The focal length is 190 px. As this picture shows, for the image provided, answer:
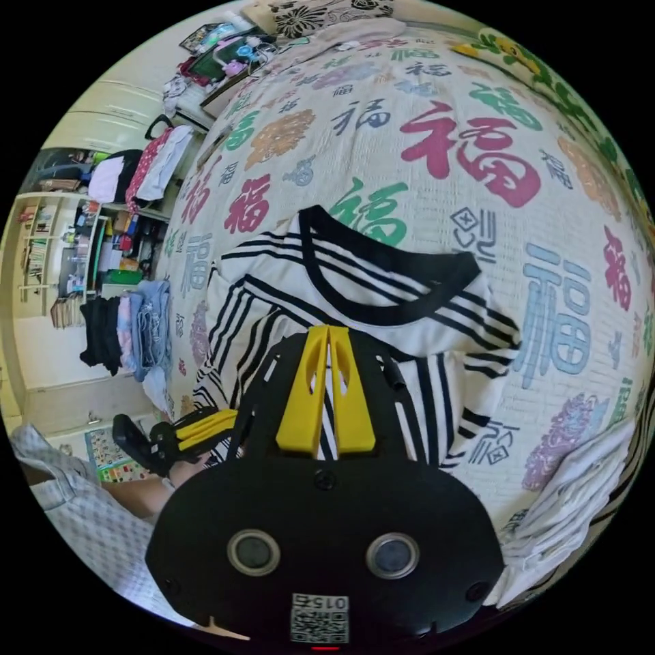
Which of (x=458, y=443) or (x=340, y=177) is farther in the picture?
(x=340, y=177)

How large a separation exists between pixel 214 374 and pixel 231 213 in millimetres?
322

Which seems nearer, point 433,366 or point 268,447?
point 268,447

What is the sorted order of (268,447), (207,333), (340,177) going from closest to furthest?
(268,447), (340,177), (207,333)

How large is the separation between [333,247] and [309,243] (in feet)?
0.114

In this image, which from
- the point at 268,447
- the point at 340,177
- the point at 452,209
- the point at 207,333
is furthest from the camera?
the point at 207,333

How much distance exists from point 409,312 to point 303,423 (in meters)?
0.160

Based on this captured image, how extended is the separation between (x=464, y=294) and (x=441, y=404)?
11.5 centimetres

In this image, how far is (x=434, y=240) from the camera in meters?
0.169

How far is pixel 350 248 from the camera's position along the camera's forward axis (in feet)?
0.685

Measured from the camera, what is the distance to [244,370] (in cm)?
29.8

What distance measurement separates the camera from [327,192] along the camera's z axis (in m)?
0.219

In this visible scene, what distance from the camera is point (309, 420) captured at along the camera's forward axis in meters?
0.066

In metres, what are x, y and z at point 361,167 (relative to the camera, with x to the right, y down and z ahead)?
(0.046, -0.214, 0.194)

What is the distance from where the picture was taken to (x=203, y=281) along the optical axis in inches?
13.93

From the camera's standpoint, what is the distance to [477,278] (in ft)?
0.501

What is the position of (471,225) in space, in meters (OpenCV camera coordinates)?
(0.153, -0.112, 0.149)

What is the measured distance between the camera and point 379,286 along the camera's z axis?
0.198 metres

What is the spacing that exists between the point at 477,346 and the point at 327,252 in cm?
19.7

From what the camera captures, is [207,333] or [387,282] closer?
[387,282]

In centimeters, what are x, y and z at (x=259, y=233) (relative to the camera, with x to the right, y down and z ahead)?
(-10.7, -15.8, 27.6)

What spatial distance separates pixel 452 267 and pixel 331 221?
0.149m

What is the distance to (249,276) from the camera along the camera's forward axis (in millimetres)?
286
